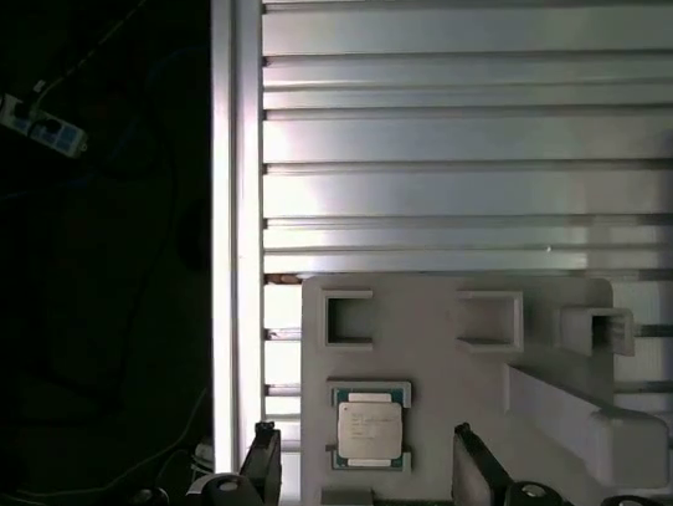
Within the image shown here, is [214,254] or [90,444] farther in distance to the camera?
[90,444]

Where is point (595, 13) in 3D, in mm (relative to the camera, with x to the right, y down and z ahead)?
(185, -172, 359)

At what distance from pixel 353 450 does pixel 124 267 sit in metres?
0.993

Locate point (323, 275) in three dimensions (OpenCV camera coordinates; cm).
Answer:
(-0.9, 1.6, 34.9)

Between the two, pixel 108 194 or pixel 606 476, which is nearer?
pixel 606 476

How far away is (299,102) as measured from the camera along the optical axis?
360mm

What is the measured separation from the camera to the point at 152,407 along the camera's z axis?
1152mm

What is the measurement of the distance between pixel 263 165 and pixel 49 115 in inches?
42.53

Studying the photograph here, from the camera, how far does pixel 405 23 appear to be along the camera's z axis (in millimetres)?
361

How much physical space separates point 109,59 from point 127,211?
0.377m

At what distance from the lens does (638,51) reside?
14.08 inches

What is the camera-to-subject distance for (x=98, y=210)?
3.835 feet

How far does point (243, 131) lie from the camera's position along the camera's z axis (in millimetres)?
358

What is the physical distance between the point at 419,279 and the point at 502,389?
3.75 inches

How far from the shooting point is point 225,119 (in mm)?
355

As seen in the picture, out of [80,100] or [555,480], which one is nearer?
[555,480]

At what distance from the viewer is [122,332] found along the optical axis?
1158 millimetres

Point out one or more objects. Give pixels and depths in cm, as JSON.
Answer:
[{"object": "grey holder", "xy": [450, 372], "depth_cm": 34.0}, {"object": "cpu", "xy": [371, 433], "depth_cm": 32.4}, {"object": "ribbed counter", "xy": [450, 134], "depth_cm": 35.6}]
